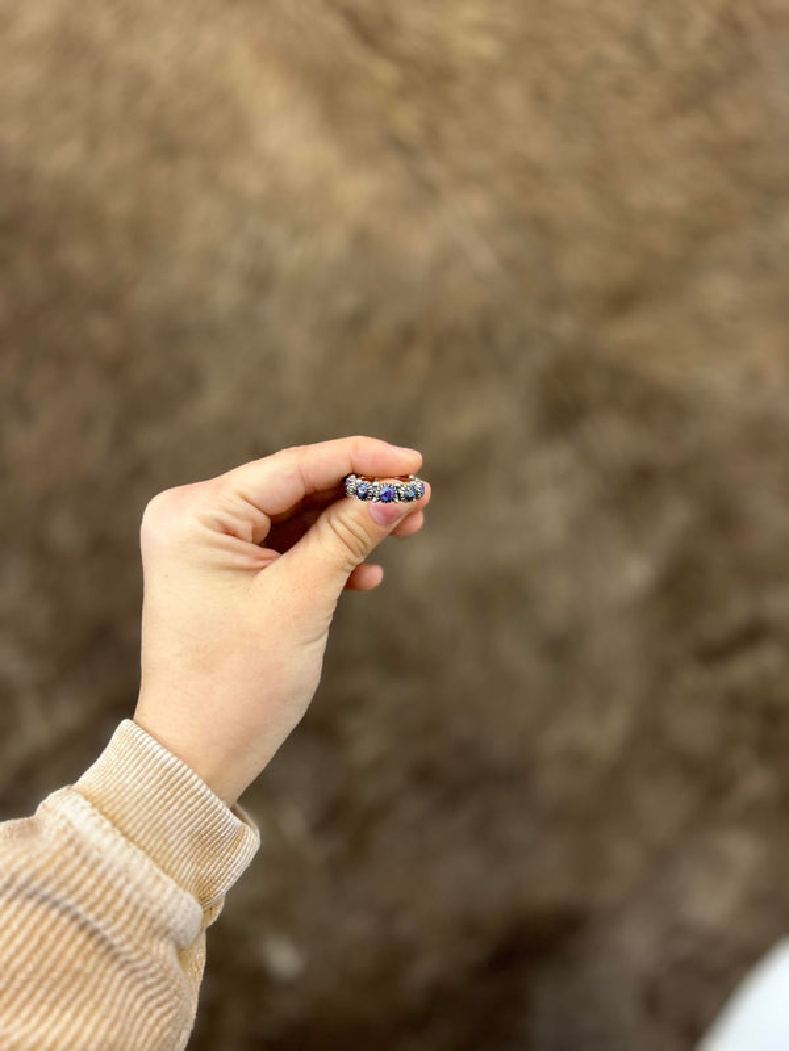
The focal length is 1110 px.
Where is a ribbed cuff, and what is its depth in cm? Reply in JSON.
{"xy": [170, 813], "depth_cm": 50.8}
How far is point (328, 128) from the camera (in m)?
0.687
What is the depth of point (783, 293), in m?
0.697
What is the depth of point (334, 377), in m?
0.710
